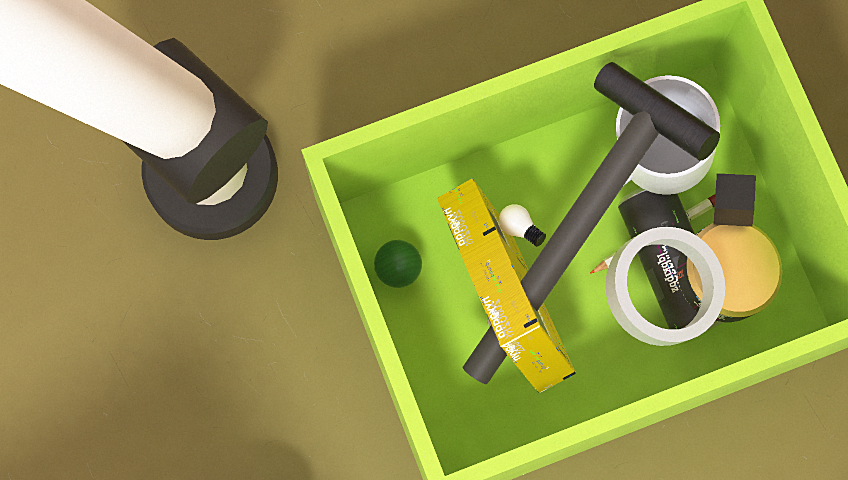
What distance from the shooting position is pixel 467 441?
147.5 cm

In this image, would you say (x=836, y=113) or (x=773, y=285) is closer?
(x=773, y=285)

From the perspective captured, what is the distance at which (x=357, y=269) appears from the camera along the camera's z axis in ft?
4.387

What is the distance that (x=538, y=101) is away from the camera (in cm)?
144.1

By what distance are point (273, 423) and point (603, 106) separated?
1.365 ft

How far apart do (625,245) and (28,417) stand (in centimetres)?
54.8

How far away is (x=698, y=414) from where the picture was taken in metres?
1.482

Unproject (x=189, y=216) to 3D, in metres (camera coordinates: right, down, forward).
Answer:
(-0.208, -0.021, 1.485)

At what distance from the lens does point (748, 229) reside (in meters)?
1.430

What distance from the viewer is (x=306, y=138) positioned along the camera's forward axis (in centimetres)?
153.6

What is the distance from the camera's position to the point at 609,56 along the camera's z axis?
4.558 ft

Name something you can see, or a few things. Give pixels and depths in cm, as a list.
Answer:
- hammer (602, 189): 134.3 cm
- can (740, 269): 142.1 cm

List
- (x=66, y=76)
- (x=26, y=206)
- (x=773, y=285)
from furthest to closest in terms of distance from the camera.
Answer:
(x=26, y=206) > (x=773, y=285) > (x=66, y=76)

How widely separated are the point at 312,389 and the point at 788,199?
17.81 inches

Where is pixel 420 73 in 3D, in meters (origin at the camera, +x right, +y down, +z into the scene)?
(-0.003, -0.154, 1.549)

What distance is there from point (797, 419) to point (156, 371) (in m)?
0.570

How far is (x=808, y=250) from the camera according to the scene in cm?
147.1

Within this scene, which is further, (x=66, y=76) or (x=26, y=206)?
(x=26, y=206)
